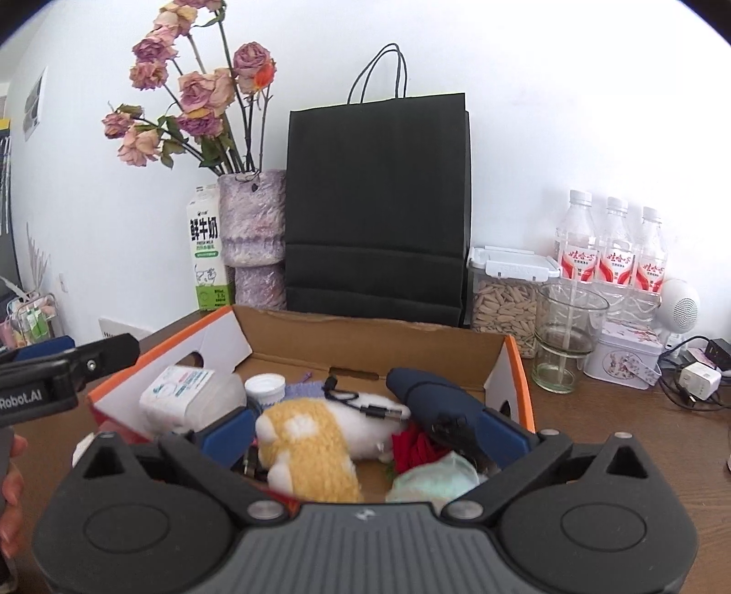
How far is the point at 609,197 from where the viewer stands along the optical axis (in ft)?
1.201

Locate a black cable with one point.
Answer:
(376, 412)

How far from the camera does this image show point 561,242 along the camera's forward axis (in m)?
0.401

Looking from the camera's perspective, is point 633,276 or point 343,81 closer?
point 633,276

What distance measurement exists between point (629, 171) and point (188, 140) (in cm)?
73.5

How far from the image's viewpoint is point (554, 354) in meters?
0.340

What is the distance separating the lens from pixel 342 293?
47.3cm

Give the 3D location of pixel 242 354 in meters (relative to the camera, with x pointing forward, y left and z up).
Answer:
(0.410, 0.158, -0.031)

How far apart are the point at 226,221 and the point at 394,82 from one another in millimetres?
347

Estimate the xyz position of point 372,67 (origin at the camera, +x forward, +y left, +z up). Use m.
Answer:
(0.412, -0.008, 0.407)

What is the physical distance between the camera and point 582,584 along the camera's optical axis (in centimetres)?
3.2

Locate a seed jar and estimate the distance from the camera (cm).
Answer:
[505, 311], 40.3 cm

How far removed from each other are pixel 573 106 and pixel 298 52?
470 millimetres

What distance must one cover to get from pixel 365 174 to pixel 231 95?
22.6 centimetres

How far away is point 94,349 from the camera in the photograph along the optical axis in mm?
138

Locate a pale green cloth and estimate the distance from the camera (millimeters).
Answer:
(438,478), 175 millimeters

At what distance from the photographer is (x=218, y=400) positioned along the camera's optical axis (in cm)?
24.6

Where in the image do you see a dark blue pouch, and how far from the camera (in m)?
[434, 392], 0.251 m

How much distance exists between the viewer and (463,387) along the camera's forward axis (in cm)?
35.6

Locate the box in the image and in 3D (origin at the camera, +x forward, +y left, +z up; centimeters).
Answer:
(365, 338), at (37.0, 0.2, -0.9)

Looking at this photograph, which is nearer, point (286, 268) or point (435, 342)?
point (435, 342)

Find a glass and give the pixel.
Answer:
[564, 338]

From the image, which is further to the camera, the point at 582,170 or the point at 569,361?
the point at 582,170
